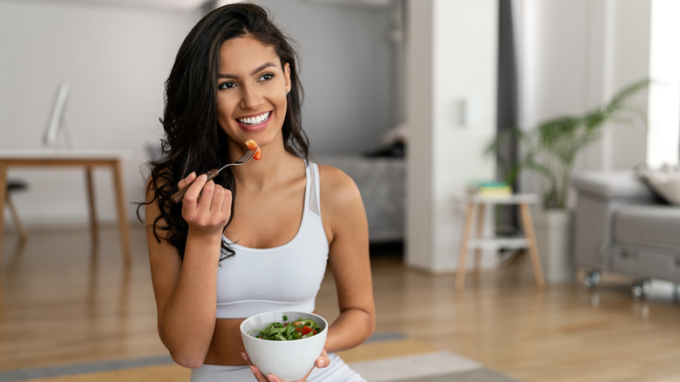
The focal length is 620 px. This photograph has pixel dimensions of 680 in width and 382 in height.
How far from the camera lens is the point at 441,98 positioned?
12.4ft

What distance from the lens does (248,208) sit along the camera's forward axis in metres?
1.11

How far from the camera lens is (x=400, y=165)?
4.42 m

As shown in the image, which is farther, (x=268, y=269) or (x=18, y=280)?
(x=18, y=280)

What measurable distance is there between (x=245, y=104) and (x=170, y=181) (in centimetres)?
20

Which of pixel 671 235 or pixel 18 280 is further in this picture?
pixel 18 280

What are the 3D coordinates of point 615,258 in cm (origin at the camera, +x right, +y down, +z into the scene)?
(143, 35, 320)

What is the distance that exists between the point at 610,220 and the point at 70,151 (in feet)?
10.7

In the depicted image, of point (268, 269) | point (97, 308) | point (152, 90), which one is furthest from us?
point (152, 90)

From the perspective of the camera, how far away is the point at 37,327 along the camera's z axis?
2.58m

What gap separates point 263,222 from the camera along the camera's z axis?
43.2 inches

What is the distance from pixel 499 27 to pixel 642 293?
2.45 metres

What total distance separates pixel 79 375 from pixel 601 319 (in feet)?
7.01

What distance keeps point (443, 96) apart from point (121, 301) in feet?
7.12

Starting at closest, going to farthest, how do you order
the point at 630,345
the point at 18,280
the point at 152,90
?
the point at 630,345
the point at 18,280
the point at 152,90

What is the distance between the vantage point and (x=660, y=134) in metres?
4.13

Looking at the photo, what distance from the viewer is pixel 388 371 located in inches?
81.4

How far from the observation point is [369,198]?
4230 mm

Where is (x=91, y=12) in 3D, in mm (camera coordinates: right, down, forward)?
(-2637, -1896, 6578)

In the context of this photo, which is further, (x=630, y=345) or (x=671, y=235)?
(x=671, y=235)

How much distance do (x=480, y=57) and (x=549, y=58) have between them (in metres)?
1.38

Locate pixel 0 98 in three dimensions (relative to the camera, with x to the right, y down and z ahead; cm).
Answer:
(-345, -94, 629)

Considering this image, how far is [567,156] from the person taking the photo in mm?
3660
